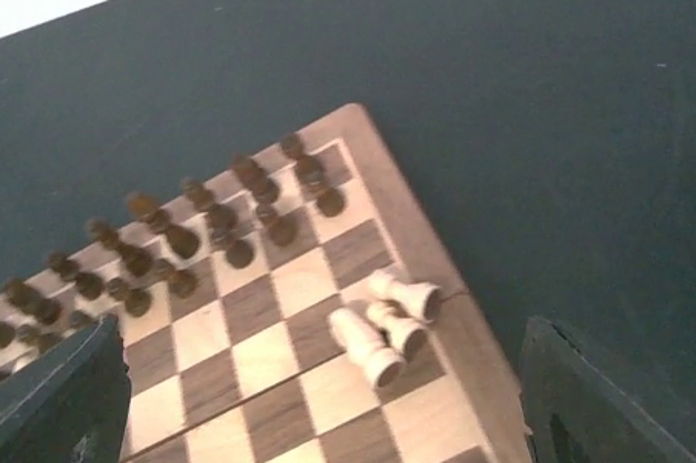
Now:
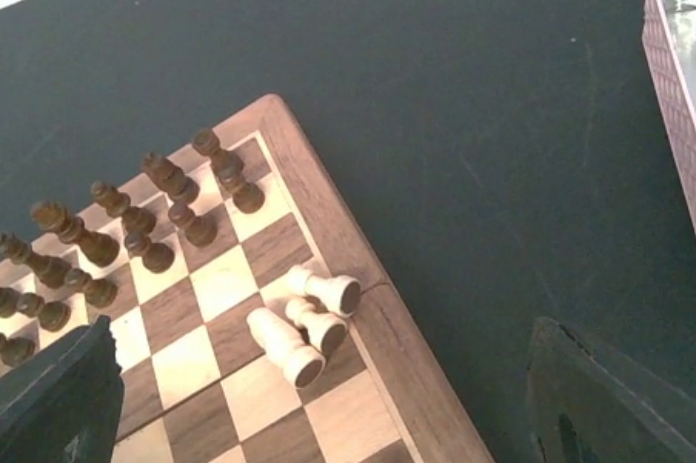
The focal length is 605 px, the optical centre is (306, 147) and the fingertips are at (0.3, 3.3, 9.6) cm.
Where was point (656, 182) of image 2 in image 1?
out of view
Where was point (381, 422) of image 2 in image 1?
[460, 427]
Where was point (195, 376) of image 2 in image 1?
[273, 370]
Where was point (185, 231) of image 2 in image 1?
[268, 230]
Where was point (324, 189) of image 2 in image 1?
[405, 198]
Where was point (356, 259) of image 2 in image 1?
[436, 267]
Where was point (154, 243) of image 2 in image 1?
[237, 240]
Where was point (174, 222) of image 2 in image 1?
[260, 220]
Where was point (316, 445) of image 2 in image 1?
[393, 444]
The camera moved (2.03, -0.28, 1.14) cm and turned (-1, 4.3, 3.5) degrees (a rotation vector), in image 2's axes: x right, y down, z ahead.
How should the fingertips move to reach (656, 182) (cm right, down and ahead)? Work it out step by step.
Match in image 1: out of view, so can't triangulate
Depth ~ 26.4 cm
Right of the camera ~ 15.5 cm
Down from the camera ~ 1.5 cm
Offset = (right, down, depth) - fingertips = (15.5, 1.5, 26.4) - (0.3, 3.3, 9.6) = (15.2, -1.8, 16.8) cm
Would closing now pinch that exact spot? no
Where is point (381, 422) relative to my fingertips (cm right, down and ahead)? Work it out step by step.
Match in image 1: (460, 427)
Lens distortion: small
Without the rotation = (460, 427) rotated by (1, -4.3, -3.5) degrees = (427, 401)
Parallax in x = 427 - 381 = 46 px
Pixels from centre = 427 - 306 = 121 px
Depth = (focal length * move right - pixels from centre * move ahead) / parallax = (605 * 2.03 - 121 * 1.14) / 46 = (1228.15 - 137.94) / 46 = 1090.21 / 46 = 23.7 cm
Right of the camera = (x - centre x) * depth / focal length = (381 - 306) * 23.7 / 605 = 2.9 cm
Down from the camera = (y - centre y) * depth / focal length = (422 - 147) * 23.7 / 605 = 10.8 cm
Offset = (right, down, depth) - fingertips = (2.9, 10.8, 23.7) - (0.3, 3.3, 9.6) = (2.6, 7.5, 14.1) cm
Would closing now pinch that exact spot? no
